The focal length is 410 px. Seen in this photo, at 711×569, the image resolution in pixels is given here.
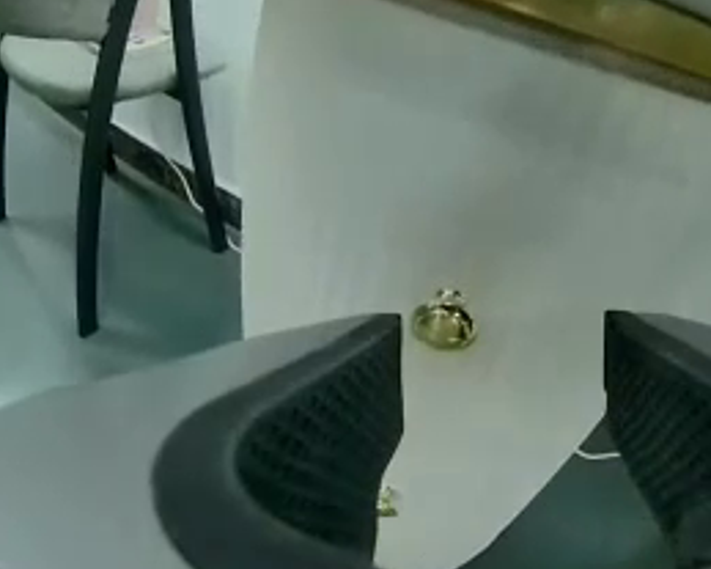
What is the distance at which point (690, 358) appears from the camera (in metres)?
0.059

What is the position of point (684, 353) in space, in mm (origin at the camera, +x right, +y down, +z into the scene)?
(55, 17, 62)

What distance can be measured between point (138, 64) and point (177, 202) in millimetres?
549

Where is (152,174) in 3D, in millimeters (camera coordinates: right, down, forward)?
(-610, -279, 1249)

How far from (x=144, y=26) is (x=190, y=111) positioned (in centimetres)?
21.1

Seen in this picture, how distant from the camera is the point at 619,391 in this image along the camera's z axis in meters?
0.091

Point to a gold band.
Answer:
[539,1]

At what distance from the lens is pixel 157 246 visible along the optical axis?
3.513 ft

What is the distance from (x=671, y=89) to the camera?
102 mm

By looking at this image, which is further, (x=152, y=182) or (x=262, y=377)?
(x=152, y=182)

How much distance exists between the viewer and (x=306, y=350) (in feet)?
0.285

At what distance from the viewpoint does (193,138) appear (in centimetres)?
80.9

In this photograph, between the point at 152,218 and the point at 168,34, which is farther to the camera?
the point at 152,218

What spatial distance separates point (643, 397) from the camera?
0.078m

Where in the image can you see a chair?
[78,37]

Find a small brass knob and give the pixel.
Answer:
(446, 317)

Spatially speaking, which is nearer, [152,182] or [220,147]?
[220,147]

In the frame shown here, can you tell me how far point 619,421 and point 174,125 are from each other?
120.7 centimetres

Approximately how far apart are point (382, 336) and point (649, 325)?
5.8cm

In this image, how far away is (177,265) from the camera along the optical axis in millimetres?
1040
